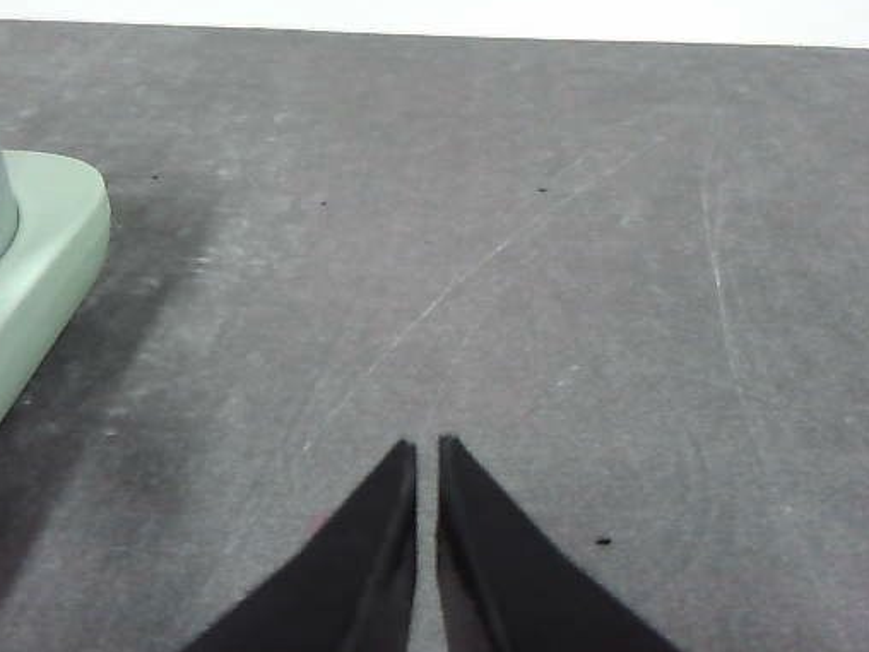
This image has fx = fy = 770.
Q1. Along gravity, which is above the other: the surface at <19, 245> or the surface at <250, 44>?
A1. surface at <19, 245>

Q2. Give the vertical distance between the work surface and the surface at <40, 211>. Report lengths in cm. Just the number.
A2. 5.6

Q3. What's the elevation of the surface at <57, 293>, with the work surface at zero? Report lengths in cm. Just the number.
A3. 4.2

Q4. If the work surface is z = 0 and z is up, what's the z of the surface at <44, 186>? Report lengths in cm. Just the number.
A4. 5.6

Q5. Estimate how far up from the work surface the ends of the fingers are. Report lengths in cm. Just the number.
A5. 11.5

